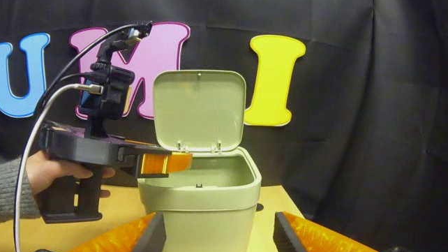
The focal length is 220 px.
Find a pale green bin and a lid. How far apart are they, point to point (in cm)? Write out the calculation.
Pale green bin: pixel (204, 197), depth ≈ 29.9 cm
Lid: pixel (198, 95), depth ≈ 45.2 cm
Gap across the image ≈ 18.5 cm
Depth gap = 45.2 - 29.9 = 15.3 cm
Total distance = √(gap across the image² + depth gap²) = √(18.5² + 15.3²) = 24.0 cm
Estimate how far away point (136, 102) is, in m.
0.593
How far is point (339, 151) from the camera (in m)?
0.712
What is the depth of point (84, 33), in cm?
49.6
